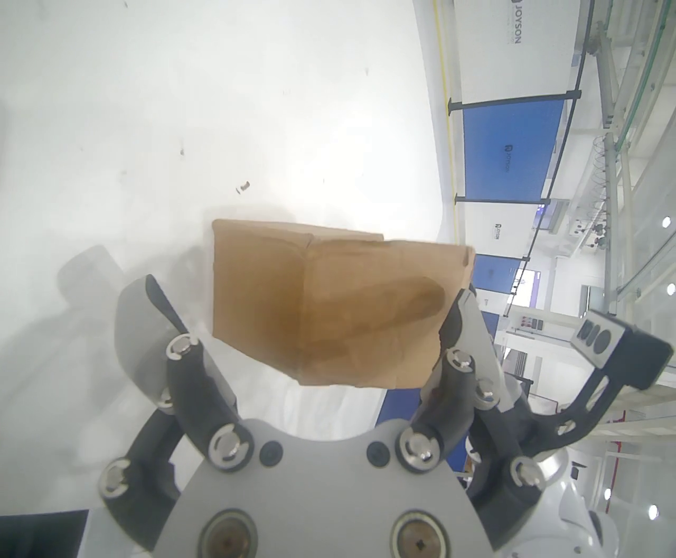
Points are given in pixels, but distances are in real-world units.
**Kindly provide the distance between the spot at (471, 69) and the spot at (471, 217).**
2055 mm.

**What is the distance between the camera and the spot at (388, 442)?**
62 mm.

**From where this photo was taken, how far away is the carton @ (327, 307)?**
121 mm.

**In this image, which is closer: the spot at (471, 69) or the spot at (471, 217)?**
The spot at (471, 69).

**Need depth of the spot at (391, 287) from the camera.**
127 mm.

**Tell me how far into the scene the spot at (473, 299) sits, measured from the camera.**
112 mm.

**Need the closer of the spot at (225, 314) and the spot at (554, 390) to the camera.**
The spot at (225, 314).

